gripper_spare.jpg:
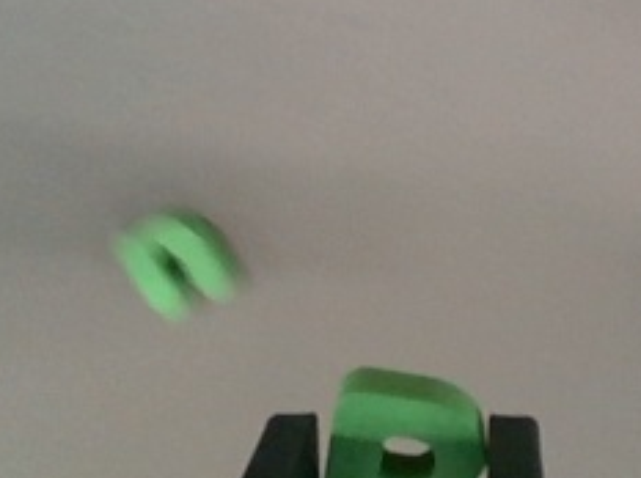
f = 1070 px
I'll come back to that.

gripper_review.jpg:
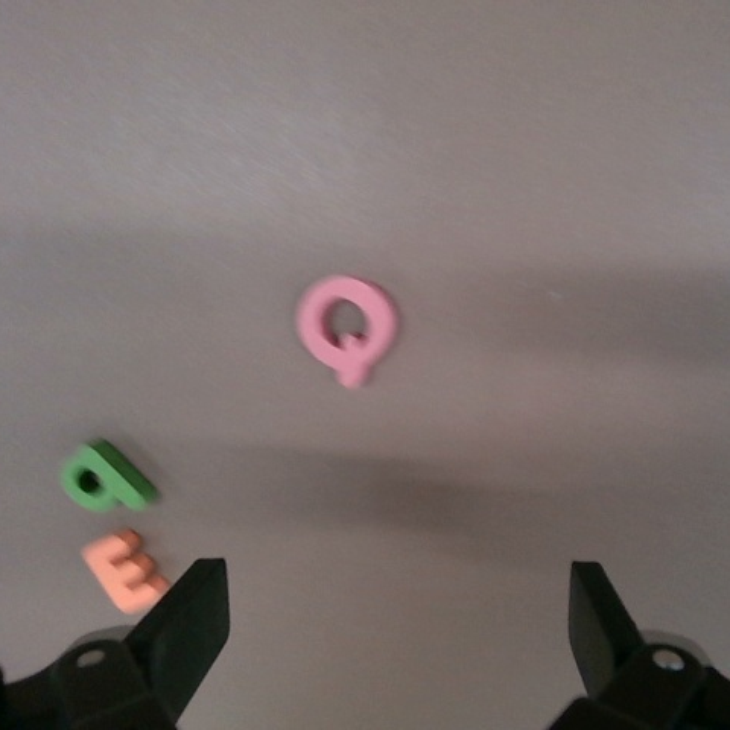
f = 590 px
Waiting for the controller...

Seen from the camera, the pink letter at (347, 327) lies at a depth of 0.22 m.
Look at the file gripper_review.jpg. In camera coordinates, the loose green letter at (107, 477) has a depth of 0.23 m.
